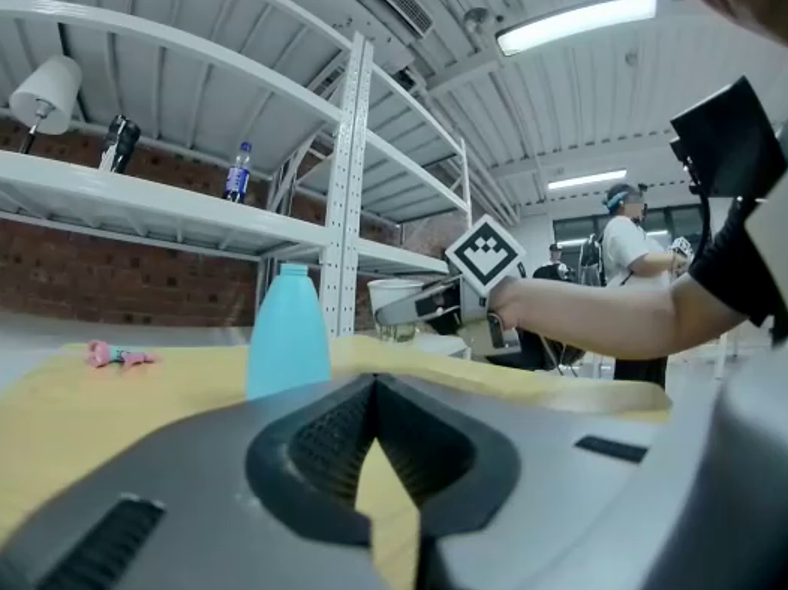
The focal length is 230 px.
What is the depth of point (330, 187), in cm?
64.3
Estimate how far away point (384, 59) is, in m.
1.353
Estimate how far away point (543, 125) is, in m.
2.162
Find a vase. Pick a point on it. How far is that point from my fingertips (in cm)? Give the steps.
Where the fingertips would meet: at (393, 367), depth ≈ 11.0 cm
Vase: at (286, 331), depth ≈ 18.1 cm
Ahead = object depth − fingertip depth = 18.1 − 11.0 = 7.1 cm
Right of the fingertips ≈ -8.6 cm
Down from the fingertips ≈ 0.5 cm
Distance = √(ahead² + right² + down²) = √(7.1² + (-8.6)² + 0.5²) = 11.2 cm
